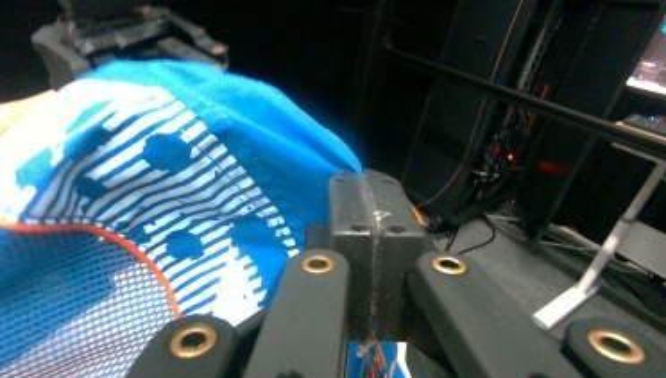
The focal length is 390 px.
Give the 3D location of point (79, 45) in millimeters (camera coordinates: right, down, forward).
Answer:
(-125, -71, 187)

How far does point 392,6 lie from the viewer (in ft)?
4.812

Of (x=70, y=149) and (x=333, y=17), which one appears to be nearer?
(x=70, y=149)

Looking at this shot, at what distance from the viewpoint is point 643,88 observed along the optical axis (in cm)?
136.7

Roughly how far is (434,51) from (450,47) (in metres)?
0.062

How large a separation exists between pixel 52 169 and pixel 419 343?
127mm

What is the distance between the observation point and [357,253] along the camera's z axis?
83 millimetres

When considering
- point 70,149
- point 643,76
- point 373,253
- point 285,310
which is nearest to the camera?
point 285,310

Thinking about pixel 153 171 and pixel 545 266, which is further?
pixel 545 266

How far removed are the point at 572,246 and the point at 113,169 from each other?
2.219 metres

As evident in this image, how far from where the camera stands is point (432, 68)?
1381mm

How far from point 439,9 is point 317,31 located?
1.567ft

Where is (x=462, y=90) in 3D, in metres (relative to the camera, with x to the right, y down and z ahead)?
(0.495, -0.376, 1.496)

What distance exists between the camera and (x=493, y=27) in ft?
4.685

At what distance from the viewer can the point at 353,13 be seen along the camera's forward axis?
1.465 metres

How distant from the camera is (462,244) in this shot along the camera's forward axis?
188.3 cm

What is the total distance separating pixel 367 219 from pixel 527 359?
0.043 metres

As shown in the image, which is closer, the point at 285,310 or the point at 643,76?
the point at 285,310

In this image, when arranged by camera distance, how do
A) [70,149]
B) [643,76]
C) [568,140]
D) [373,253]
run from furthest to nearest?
[568,140]
[643,76]
[70,149]
[373,253]

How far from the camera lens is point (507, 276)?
1714mm

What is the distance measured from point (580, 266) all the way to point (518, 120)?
2.511 ft

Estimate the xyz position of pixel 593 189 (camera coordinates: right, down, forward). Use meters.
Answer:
(1.248, 0.000, 1.892)

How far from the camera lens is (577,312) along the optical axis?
1.577 metres
